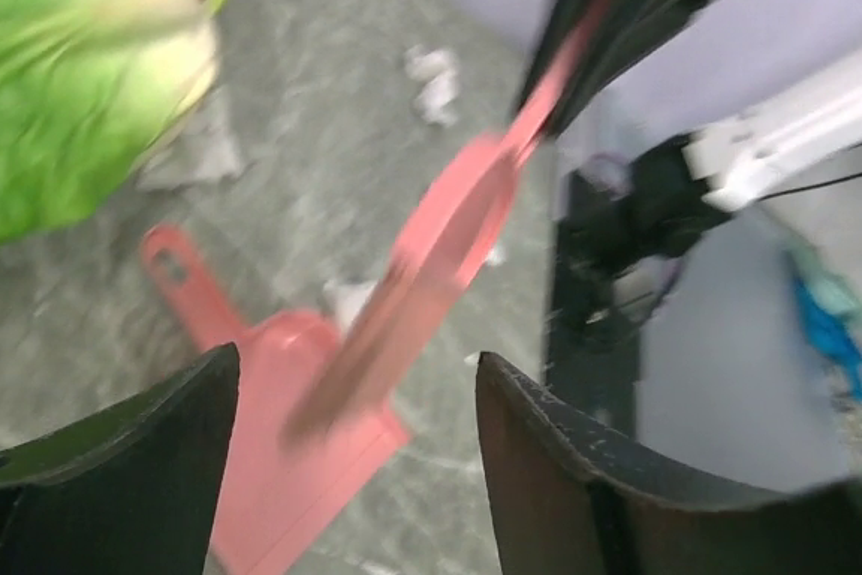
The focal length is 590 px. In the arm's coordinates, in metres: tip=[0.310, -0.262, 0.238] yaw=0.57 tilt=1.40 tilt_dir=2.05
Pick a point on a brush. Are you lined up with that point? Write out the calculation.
Brush: pixel (428, 261)
Where the gripper would land if lowered straight down: (179, 493)
Offset right in the picture ≈ 0.017 m
Offset up in the picture ≈ 0.030 m
Picture right, in the arm's axes = (cos(yaw), sin(yaw)) = (cos(0.57), sin(0.57)) = (0.842, 0.540)
Picture up, in the arm's axes = (-sin(yaw), cos(yaw)) = (-0.540, 0.842)
Move = offset right × picture right + offset up × picture up = 0.017 × (0.842, 0.540) + 0.030 × (-0.540, 0.842) = (-0.002, 0.034) m
Goal = tip + move = (0.310, -0.262) + (-0.002, 0.034) = (0.308, -0.228) m
Length of the move = √((-0.002)² + 0.034²) = 0.034 m
Lined up (within 0.02 m)? 0.034 ≥ 0.02, so no
